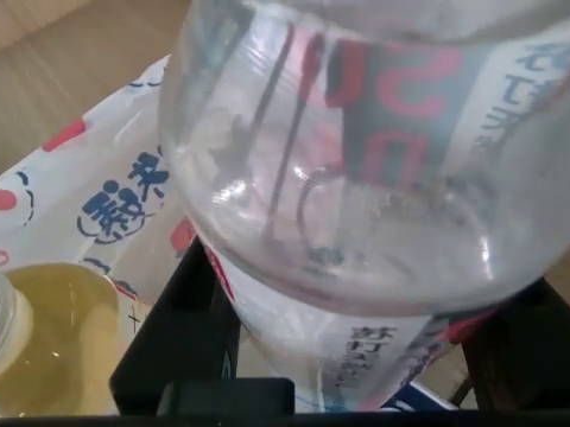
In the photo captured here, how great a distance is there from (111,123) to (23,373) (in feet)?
0.460

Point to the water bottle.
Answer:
(403,178)

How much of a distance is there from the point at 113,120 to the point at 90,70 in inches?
13.73

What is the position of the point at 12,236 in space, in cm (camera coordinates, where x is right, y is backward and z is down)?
(-13.3, -19.6, 1.1)

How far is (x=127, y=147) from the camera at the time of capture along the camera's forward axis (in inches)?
8.90

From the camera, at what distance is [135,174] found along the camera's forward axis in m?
0.233

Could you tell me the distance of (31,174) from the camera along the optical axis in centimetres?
20.1

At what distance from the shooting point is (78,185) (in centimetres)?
21.5

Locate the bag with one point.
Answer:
(82, 203)

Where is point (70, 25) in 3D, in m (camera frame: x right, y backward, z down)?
(-0.311, -0.575, -0.275)

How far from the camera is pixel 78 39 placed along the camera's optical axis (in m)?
0.553

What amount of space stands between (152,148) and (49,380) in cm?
14.4

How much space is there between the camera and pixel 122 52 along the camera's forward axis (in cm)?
51.4

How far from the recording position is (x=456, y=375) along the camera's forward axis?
21.0 centimetres

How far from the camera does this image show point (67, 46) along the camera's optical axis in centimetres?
54.8
